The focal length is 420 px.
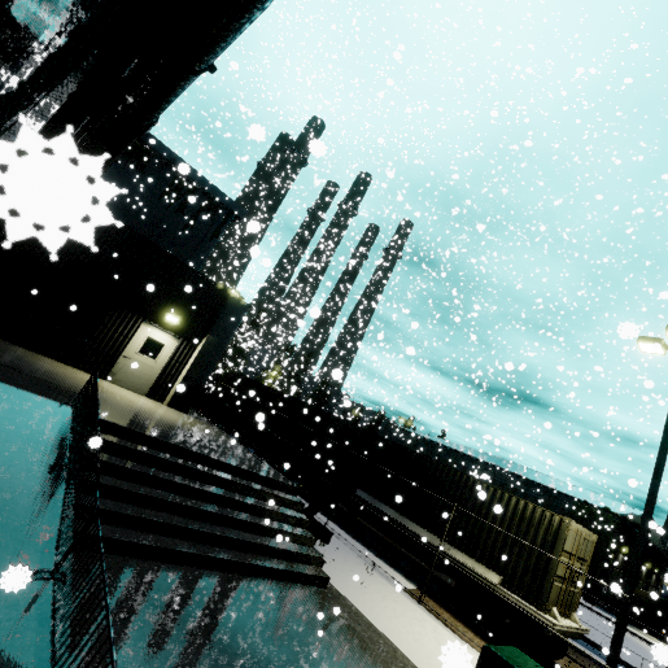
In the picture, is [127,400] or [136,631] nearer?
[136,631]

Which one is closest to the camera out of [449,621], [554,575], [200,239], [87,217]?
[554,575]

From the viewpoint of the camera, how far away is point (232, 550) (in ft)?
30.9

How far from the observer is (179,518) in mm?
9082

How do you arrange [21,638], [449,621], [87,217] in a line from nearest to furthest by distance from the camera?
[21,638] → [449,621] → [87,217]

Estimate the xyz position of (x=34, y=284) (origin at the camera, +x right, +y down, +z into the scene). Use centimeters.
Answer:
(-950, -163, 1399)

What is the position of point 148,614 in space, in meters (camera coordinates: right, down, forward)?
(-2.62, 4.00, 6.36)

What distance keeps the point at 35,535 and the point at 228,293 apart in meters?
12.5

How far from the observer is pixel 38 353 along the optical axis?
46.6ft

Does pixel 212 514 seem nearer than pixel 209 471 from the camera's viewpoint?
Yes

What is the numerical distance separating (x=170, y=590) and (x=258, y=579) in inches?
98.7

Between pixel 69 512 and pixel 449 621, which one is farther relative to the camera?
pixel 449 621

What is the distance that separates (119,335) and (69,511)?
1071 cm

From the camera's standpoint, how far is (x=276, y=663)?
6606mm

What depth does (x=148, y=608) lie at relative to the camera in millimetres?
6487

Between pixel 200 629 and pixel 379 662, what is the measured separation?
3.73 meters

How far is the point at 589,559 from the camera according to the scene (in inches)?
523

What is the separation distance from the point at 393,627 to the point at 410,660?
5.32 feet

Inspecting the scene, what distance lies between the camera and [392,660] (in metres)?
8.42

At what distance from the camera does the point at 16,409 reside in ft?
26.0

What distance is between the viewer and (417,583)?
47.9ft

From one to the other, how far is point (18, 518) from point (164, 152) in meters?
29.1

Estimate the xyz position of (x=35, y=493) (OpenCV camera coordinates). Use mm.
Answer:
(-4217, 2257, 6376)
